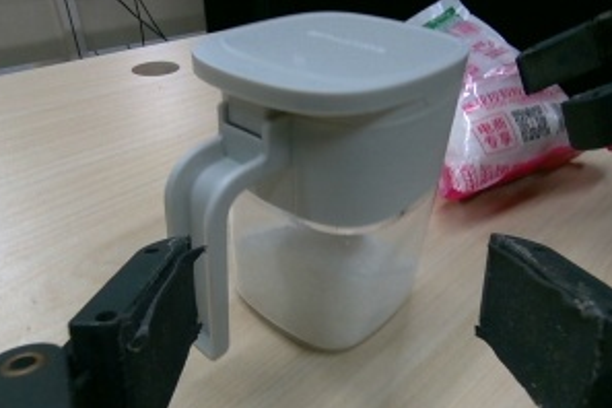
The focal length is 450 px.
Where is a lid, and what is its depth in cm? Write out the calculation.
Position in the image: (328, 62)
Edge pixels: (194, 63), (456, 63)
Span in pixels = 456 - 194 = 262 px
Actual span ~ 7.7 cm
Depth = focal length * actual span / span in pixels = 450 * 7.7 / 262 = 13.2 cm
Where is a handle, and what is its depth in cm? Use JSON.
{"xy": [240, 155], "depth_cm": 13.5}
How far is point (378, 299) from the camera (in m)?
0.179
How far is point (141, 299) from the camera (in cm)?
7.4
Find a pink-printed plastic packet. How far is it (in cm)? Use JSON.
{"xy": [510, 139], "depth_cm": 26.8}
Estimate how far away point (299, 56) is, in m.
0.134
